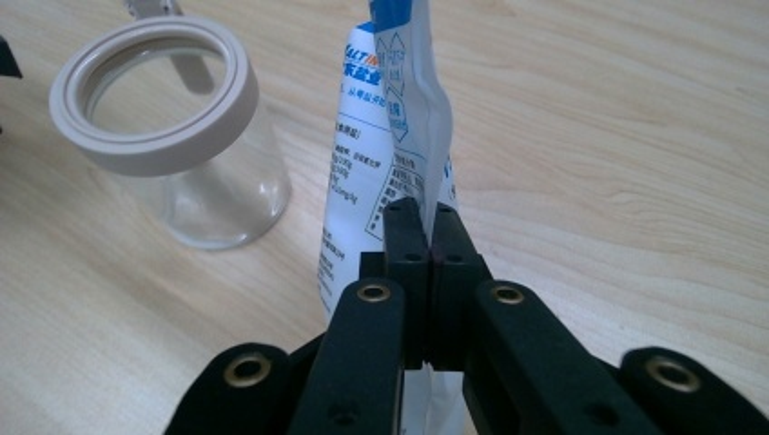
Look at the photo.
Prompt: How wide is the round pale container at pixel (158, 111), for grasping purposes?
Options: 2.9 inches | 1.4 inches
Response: 2.9 inches

